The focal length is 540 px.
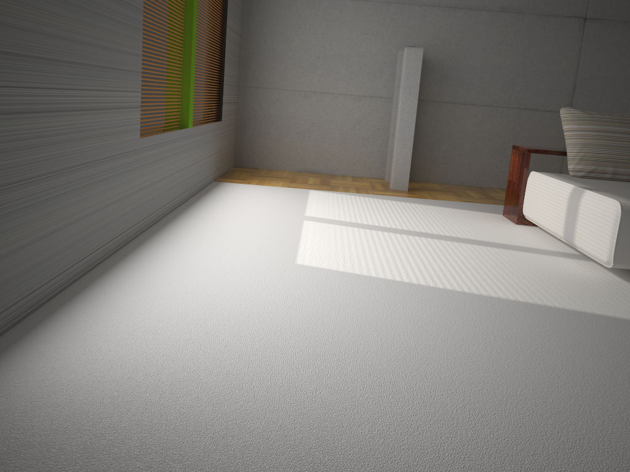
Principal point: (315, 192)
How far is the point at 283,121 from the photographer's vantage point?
290 inches

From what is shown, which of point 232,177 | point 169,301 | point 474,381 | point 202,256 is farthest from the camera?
point 232,177

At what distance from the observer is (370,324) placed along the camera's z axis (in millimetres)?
2529

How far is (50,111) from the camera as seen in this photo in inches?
93.0

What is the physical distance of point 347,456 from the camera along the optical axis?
158 centimetres

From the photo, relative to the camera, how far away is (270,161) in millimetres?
7451

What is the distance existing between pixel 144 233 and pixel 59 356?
1798mm

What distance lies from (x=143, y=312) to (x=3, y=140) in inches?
36.7

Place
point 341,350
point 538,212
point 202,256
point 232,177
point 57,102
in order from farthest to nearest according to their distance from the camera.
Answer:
point 232,177 → point 538,212 → point 202,256 → point 57,102 → point 341,350

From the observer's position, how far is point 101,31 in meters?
2.82

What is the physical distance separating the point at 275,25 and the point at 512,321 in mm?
5482

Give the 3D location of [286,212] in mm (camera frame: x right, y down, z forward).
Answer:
(-252, 180, 4783)

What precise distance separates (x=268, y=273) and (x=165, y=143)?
1559mm

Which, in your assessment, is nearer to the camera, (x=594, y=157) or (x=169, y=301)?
(x=169, y=301)

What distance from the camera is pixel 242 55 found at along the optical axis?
23.7 ft

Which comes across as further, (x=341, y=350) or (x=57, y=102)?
(x=57, y=102)

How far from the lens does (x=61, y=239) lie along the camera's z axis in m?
2.57

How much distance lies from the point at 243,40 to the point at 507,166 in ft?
12.9

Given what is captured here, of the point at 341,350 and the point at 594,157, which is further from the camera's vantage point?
the point at 594,157

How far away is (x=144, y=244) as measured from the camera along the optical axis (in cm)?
350

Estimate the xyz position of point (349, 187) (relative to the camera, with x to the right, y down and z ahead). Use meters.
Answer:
(0.41, -0.06, 6.45)

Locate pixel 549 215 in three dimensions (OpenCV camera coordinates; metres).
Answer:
(1.91, 0.19, 4.43)

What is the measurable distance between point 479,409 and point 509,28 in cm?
627
